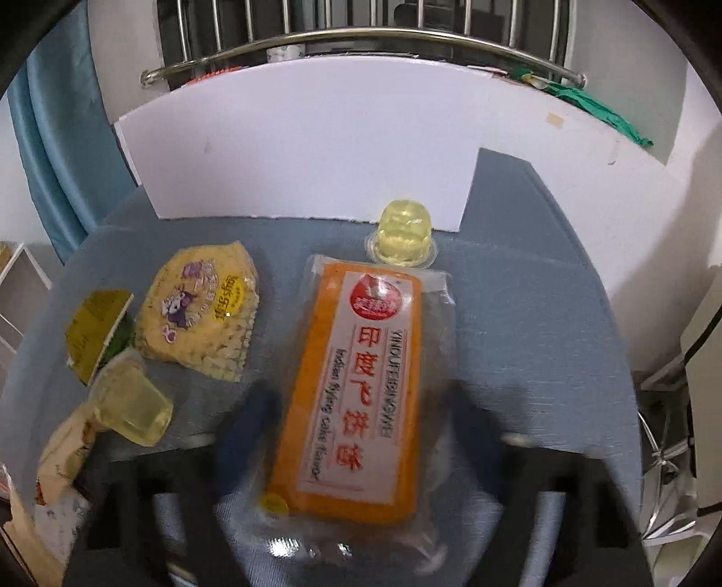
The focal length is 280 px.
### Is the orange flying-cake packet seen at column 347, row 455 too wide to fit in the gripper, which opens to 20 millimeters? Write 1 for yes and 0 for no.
1

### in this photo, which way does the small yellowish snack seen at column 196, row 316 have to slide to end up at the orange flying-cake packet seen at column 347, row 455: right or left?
right

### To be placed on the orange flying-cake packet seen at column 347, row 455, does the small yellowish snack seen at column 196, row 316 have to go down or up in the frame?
down

